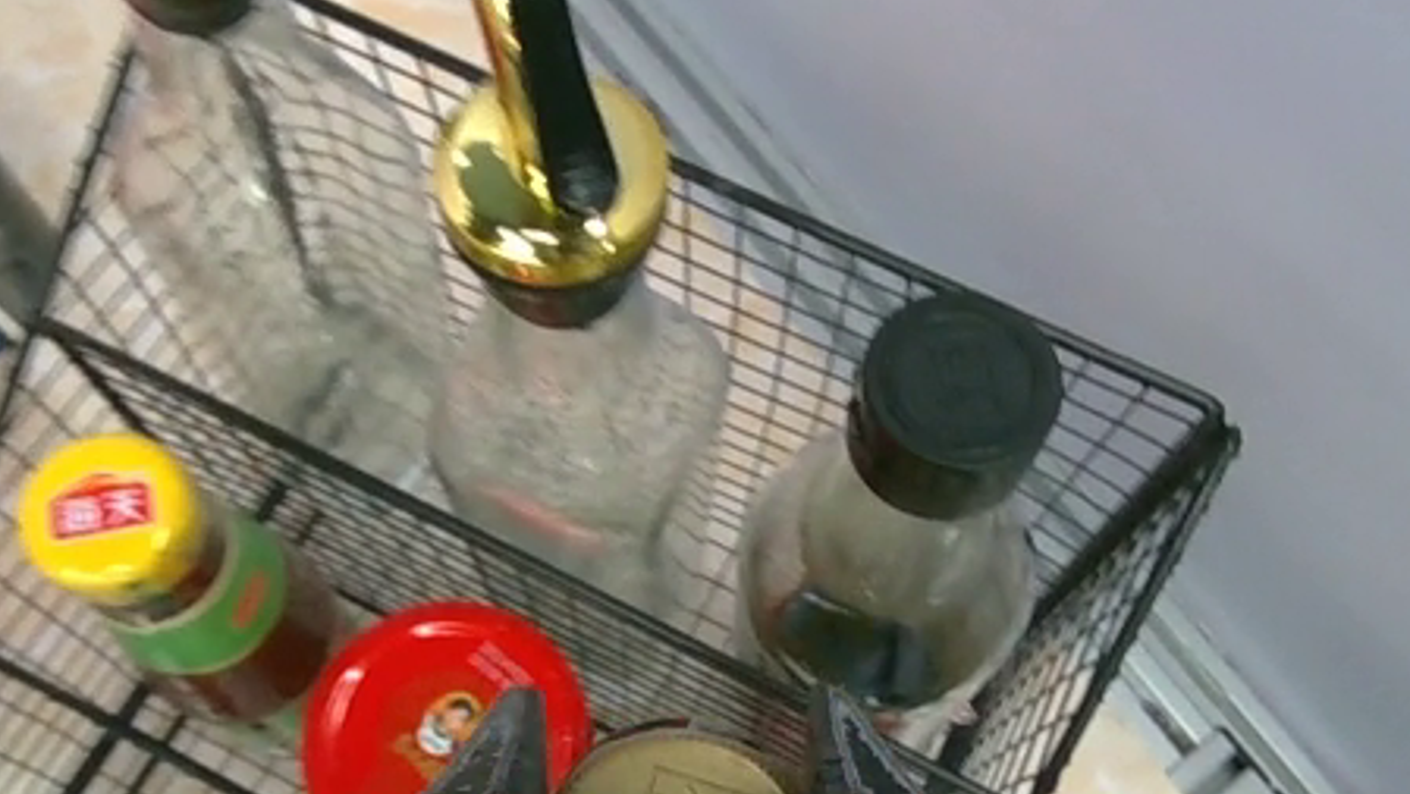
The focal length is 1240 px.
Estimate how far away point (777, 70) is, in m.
0.567
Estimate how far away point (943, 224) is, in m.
0.524
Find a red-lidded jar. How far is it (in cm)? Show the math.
Position in the image: (419, 679)
Endpoints: (302, 747), (571, 674)
Apparent size = √((571 − 302)² + (747 − 674)²) = 279 px
Actual size ≈ 6.3 cm
Distance from the camera = focal length × actual size ÷ apparent size = 1240 × 6.3 ÷ 279 = 28.0 cm
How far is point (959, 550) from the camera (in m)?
0.229
